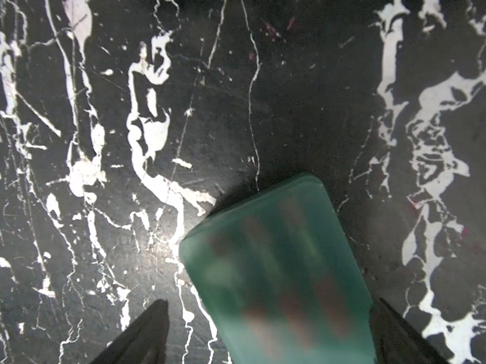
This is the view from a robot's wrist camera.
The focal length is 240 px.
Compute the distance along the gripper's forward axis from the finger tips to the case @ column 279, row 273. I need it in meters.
Approx. 0.010 meters.
